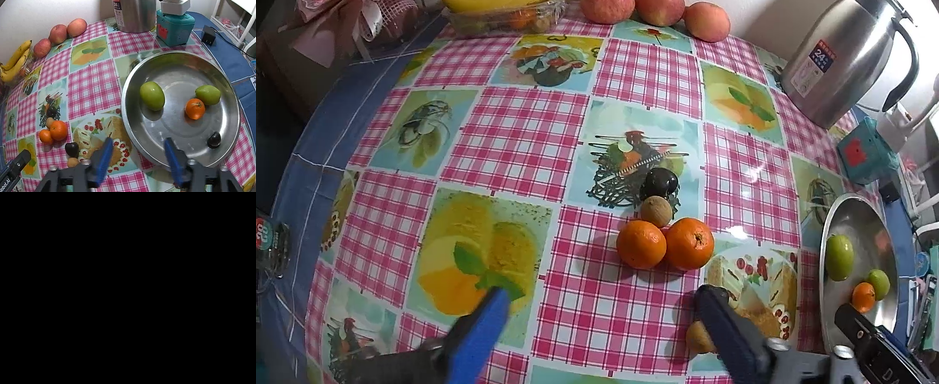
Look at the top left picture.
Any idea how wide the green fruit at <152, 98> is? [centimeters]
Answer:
approximately 3.7 cm
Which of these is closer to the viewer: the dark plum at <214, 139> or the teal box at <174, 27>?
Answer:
the dark plum
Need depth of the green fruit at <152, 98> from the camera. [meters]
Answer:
approximately 0.181 m
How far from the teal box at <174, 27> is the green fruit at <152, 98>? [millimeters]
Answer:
approximately 177 mm
